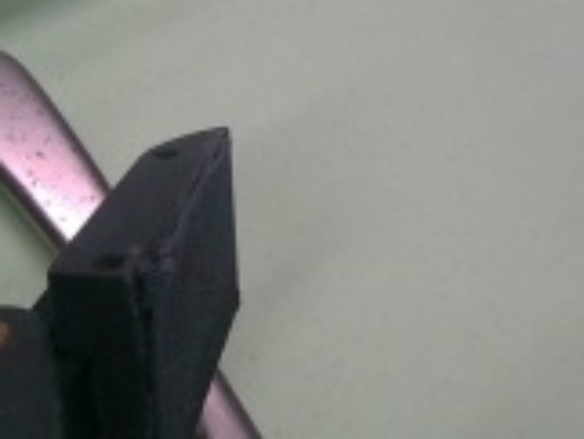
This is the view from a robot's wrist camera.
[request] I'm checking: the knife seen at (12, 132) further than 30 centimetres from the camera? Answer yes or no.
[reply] no
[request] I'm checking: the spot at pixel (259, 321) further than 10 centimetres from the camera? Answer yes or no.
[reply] yes
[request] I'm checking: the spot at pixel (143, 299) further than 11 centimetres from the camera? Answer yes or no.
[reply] no
